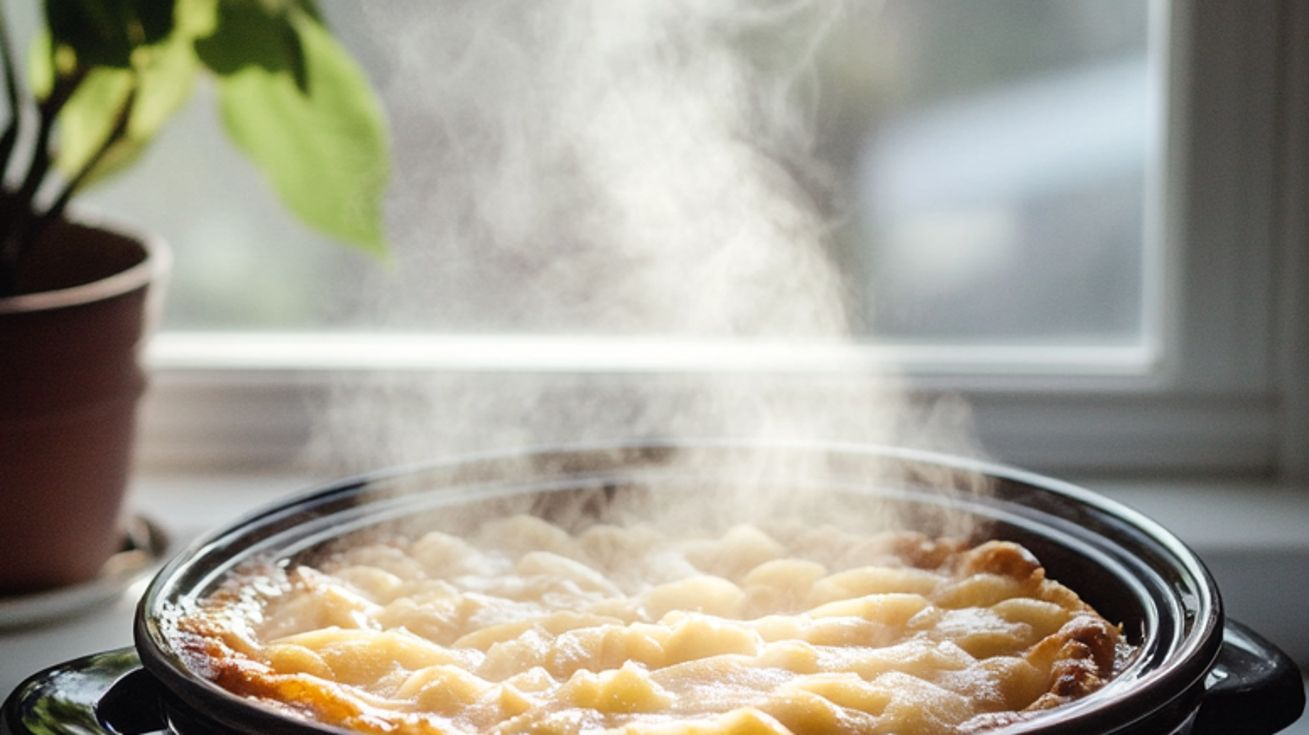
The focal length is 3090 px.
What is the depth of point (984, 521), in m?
0.963
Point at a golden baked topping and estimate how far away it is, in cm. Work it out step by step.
Location: (655, 639)
Edge pixels: (179, 639), (1124, 639)
Span in the image = 1124 − 179 = 945 px
Actual span ≈ 26.5 cm
Depth = focal length × actual span / span in the image = 3090 × 26.5 / 945 = 86.7 cm
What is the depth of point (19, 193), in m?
1.133
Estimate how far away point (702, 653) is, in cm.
86.3
